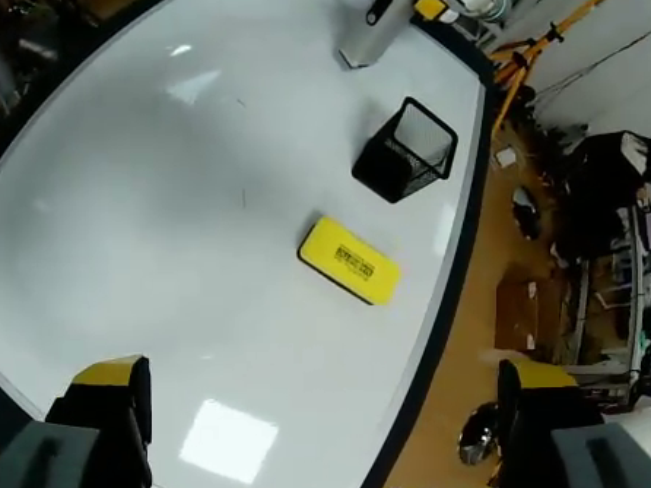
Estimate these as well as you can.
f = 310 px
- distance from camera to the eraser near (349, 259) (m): 0.319
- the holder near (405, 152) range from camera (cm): 29.7
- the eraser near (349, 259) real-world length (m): 0.112
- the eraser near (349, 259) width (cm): 5.3
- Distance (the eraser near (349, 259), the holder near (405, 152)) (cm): 12.4
